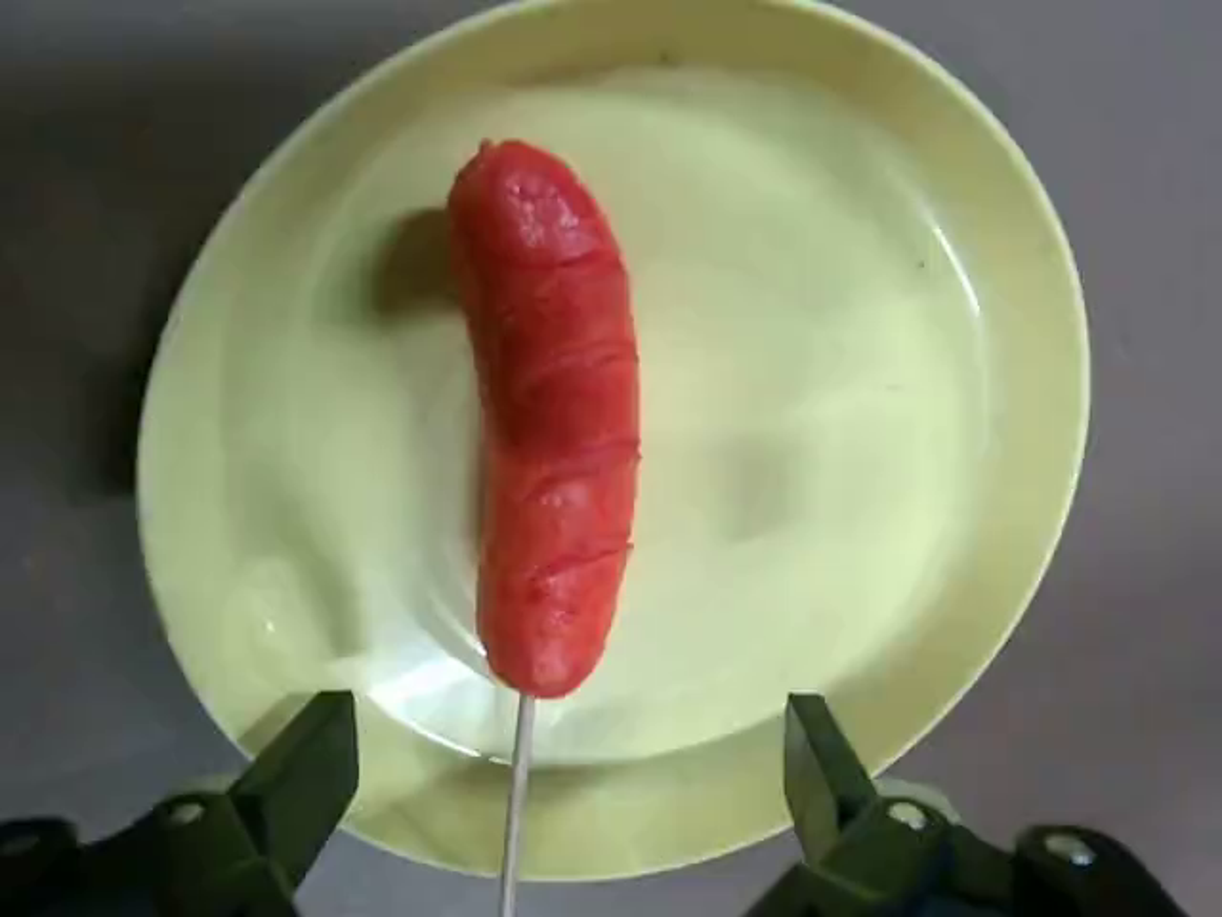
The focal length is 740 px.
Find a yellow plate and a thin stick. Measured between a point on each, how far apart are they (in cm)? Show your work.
Yellow plate: pixel (802, 421), depth: about 16.1 cm
Thin stick: pixel (520, 803), depth: about 15.7 cm
Gap across the image: about 10.2 cm
Depth gap = 16.1 - 15.7 = 0.4 cm
Straight-line distance = sqrt(gap across the image^2 + depth gap^2) = sqrt(10.2^2 + 0.4^2) = 10.2 cm
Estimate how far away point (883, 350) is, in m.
0.16
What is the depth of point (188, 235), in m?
0.12
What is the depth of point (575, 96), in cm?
12.5
